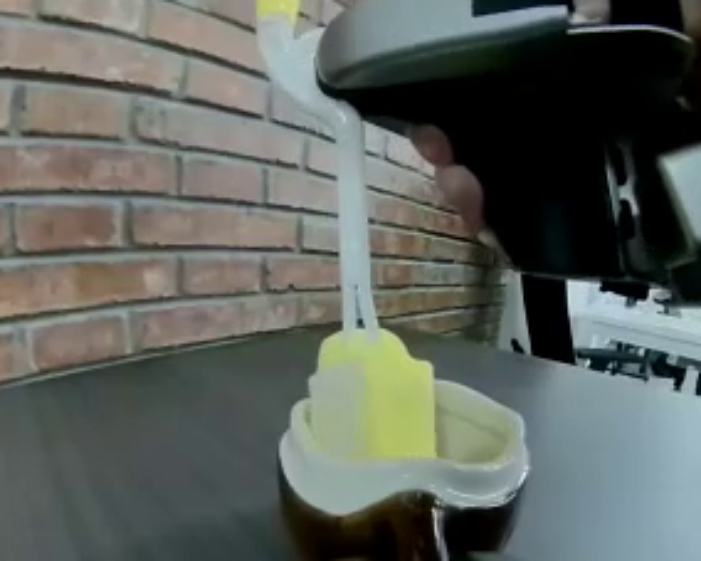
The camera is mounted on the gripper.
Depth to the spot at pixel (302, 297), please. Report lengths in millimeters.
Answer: around 583 mm
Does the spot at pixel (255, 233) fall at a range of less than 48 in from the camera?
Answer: yes
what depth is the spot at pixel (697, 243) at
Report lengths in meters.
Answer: around 0.067 m
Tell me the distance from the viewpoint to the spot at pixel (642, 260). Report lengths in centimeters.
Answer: around 10.0 cm
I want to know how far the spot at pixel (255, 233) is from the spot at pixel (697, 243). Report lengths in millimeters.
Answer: around 498 mm
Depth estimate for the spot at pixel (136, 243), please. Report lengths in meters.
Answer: around 0.405 m
